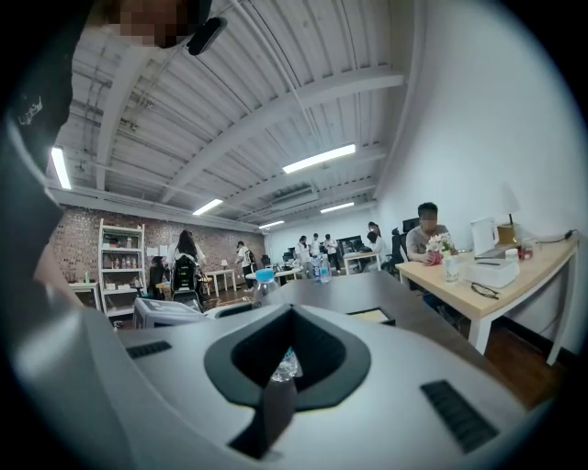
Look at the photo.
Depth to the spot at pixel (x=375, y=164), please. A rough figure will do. 341 cm
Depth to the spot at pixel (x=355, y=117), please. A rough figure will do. 188 cm
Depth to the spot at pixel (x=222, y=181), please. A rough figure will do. 315 cm
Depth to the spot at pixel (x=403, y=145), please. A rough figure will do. 190 cm
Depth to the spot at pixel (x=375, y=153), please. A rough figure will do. 257 cm
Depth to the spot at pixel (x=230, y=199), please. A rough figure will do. 404 cm
